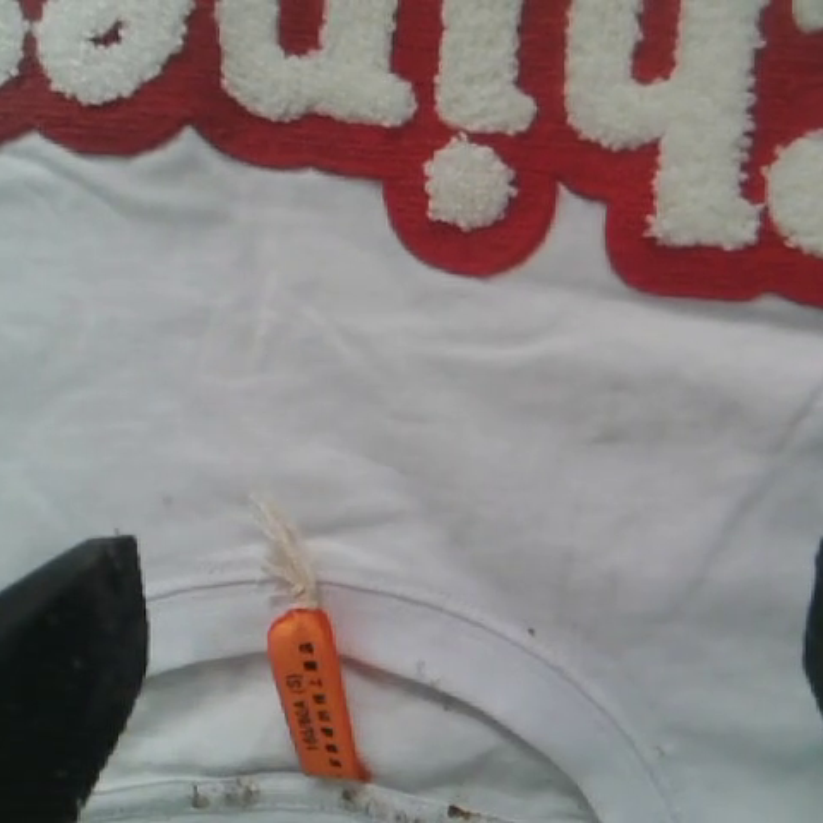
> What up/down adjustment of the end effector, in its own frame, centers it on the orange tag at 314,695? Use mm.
63 mm down.
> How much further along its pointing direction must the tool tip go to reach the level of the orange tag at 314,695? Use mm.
53 mm.
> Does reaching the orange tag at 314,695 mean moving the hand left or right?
Left.
